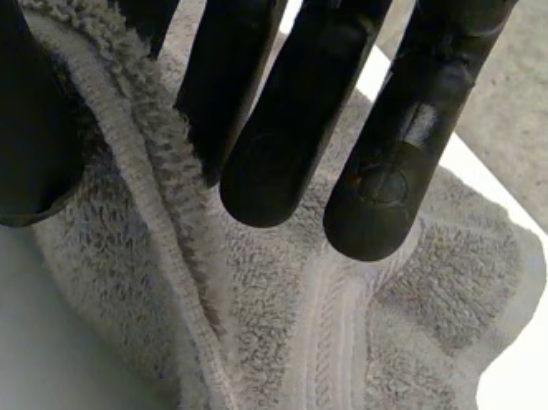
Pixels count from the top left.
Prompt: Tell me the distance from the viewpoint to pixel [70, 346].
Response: 16.6 centimeters

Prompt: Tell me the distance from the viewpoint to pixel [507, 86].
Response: 66.1 centimeters

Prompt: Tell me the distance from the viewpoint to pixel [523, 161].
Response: 66.0 centimeters

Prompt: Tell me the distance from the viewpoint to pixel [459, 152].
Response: 64.0 centimeters

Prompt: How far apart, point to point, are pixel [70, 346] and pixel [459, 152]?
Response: 53.0 centimeters

